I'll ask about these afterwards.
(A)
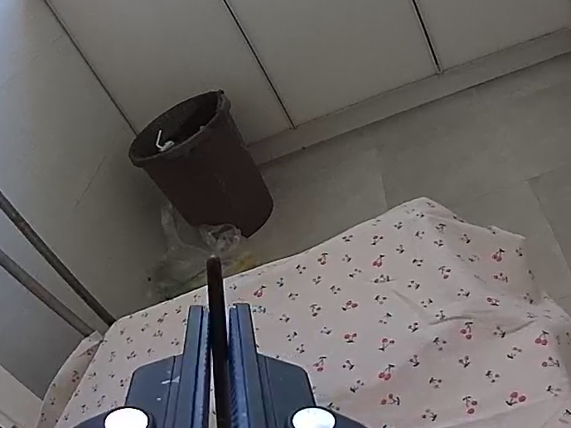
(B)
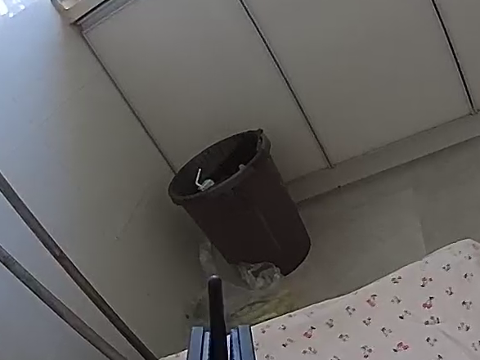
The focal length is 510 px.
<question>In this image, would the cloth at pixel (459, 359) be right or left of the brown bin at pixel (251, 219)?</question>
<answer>right</answer>
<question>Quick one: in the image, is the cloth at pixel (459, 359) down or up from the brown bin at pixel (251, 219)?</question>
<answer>down</answer>
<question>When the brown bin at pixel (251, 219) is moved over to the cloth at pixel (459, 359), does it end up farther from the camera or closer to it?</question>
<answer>closer</answer>
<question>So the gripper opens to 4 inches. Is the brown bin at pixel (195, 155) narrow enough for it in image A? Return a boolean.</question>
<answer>False</answer>
